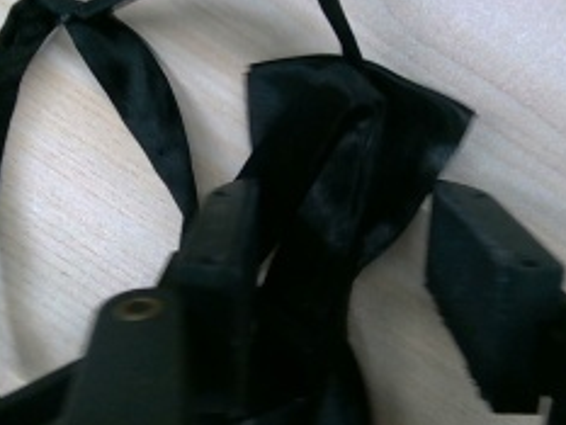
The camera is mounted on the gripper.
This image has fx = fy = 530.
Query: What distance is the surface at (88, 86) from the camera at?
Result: About 125 millimetres.
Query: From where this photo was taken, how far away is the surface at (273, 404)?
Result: About 93 millimetres.
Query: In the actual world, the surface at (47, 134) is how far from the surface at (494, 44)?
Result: About 105 millimetres.
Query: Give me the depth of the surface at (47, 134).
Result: About 126 millimetres.
